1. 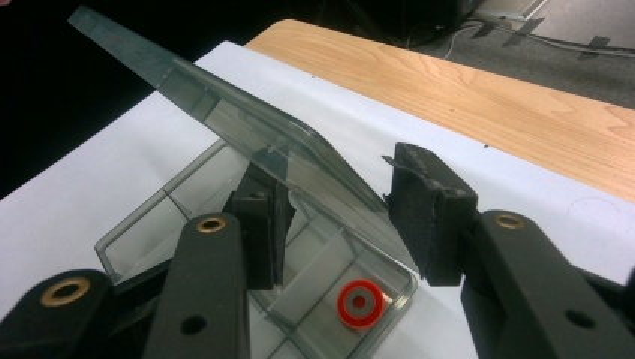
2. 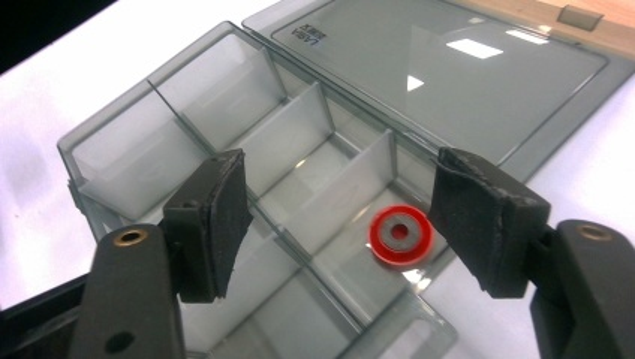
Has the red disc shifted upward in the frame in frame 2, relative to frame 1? Yes
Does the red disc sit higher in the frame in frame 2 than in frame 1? Yes
